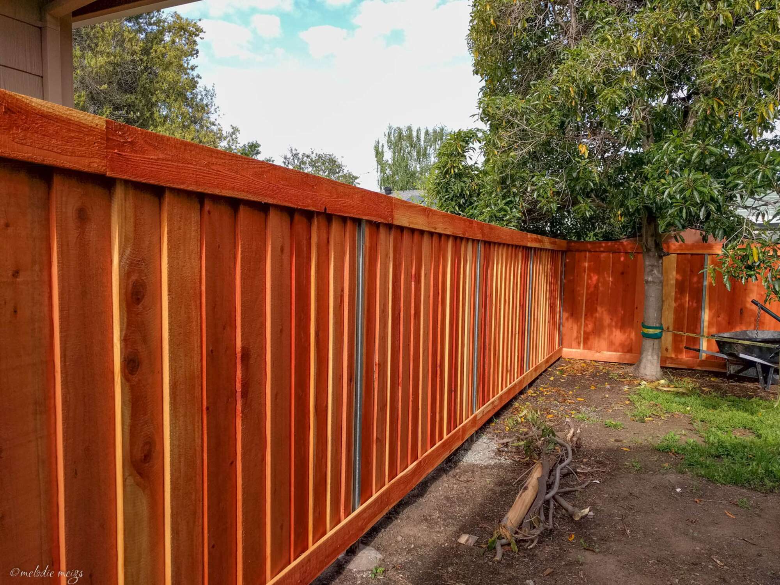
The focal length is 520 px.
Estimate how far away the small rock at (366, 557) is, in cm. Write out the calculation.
Opposite edges: (371, 546), (355, 571)
Real span ≈ 14.2 cm
Span in the image = √((371 − 355)² + (571 − 546)²) = 30 px
Depth = focal length × real span ÷ span in the image = 520 × 14.2 ÷ 30 = 246.1 cm
